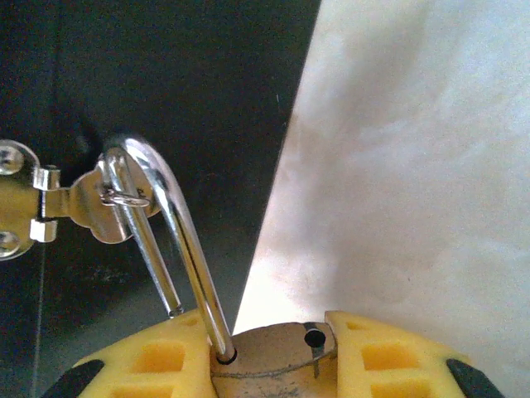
- Which one, up or down in the camera frame, makes the tool point straight at the shackle near 178,220?
= up
- Compute the distance between the fingertips and the brass padlock near 267,352. In cm, please. Leave out the unit.
= 2
- hmm, the shackle near 178,220... left of my hand or right?
= left
